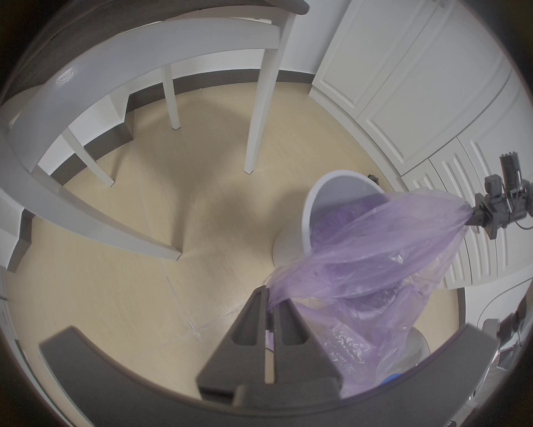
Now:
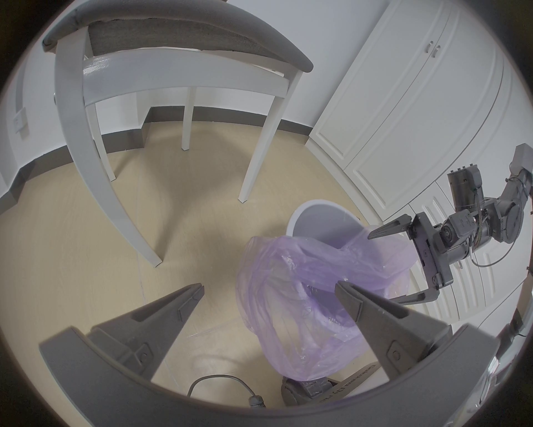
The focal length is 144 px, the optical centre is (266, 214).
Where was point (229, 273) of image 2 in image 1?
[248, 252]
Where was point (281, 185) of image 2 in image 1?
[289, 146]
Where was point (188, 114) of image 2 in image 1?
[170, 90]
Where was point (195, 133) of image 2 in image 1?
[183, 107]
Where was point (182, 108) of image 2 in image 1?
[161, 85]
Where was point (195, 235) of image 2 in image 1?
[207, 219]
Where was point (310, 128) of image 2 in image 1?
[312, 76]
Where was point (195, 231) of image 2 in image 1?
[207, 215]
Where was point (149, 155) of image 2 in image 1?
[141, 146]
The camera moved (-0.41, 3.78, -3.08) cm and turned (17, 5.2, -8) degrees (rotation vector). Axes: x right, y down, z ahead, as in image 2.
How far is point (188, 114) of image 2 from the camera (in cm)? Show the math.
Same point in image 1: (170, 90)
Lens distortion: too large to triangulate
Estimated depth ~ 43.9 cm
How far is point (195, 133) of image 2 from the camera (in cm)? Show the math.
Same point in image 1: (183, 107)
Lens distortion: too large to triangulate
Estimated depth ~ 65.8 cm
